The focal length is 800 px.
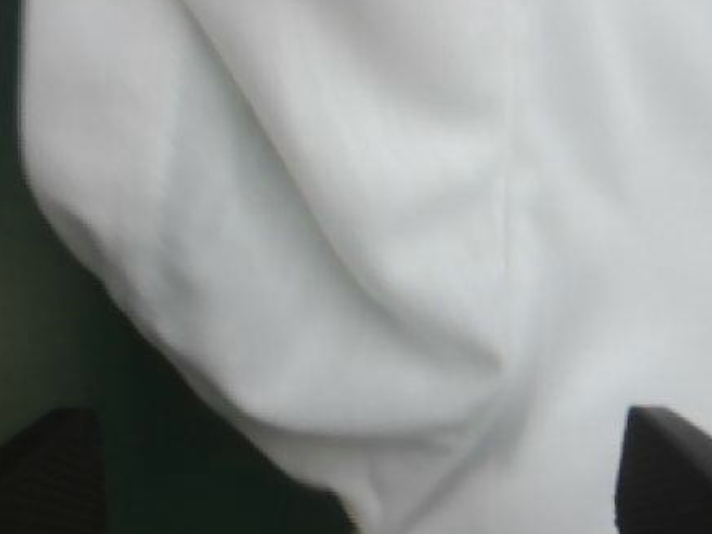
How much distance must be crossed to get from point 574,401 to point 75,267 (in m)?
0.110

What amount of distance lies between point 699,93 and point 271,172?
0.316 ft

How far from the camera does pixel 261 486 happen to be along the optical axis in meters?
0.179

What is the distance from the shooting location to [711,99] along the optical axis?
174 millimetres

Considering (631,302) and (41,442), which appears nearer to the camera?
(41,442)

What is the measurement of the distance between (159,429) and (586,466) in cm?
9.2

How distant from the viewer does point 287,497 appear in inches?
7.11

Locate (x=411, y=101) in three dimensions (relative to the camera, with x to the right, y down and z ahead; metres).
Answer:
(0.010, -0.030, 0.145)

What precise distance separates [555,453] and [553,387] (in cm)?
1.4

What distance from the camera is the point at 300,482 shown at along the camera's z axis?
180 mm

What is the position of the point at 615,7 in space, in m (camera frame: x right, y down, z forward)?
(0.054, -0.054, 0.167)

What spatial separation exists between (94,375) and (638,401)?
0.119 metres

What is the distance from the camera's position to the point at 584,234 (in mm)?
174

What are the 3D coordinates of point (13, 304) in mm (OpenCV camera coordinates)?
(-70, 8, 165)

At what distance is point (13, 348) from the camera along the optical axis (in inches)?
6.55

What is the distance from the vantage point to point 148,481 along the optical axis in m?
0.176

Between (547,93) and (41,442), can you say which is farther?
(547,93)

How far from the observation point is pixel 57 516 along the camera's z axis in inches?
4.10

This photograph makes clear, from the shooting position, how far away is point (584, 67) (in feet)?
0.553

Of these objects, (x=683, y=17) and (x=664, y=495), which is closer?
(x=664, y=495)
